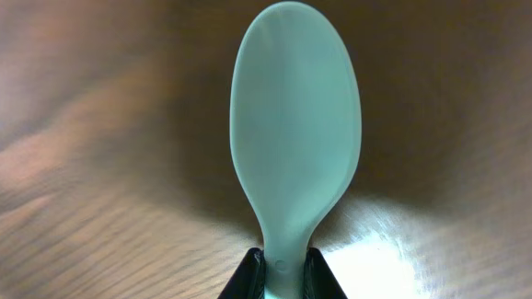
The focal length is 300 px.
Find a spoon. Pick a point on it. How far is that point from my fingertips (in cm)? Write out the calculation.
Where the fingertips would meet: at (281, 274), depth ~ 9.5 cm
Spoon: at (295, 129), depth ~ 8.5 cm
Forward = object depth - fingertip depth = 8.5 - 9.5 = -1.0 cm
Right of the fingertips ~ 0.4 cm
Down from the fingertips ~ -4.5 cm
Distance = sqrt(forward**2 + right**2 + down**2) = sqrt((-1.0)**2 + 0.4**2 + (-4.5)**2) = 4.6 cm
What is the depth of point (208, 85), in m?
0.092
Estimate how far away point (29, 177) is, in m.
0.113
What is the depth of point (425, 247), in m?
0.098
